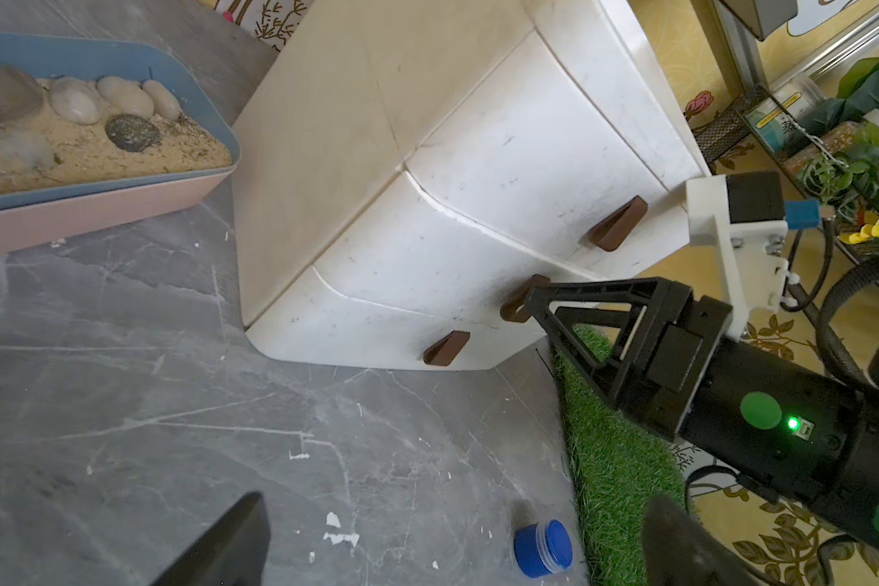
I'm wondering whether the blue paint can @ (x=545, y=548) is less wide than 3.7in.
yes
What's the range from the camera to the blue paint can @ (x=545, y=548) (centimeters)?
Maybe 33.6cm.
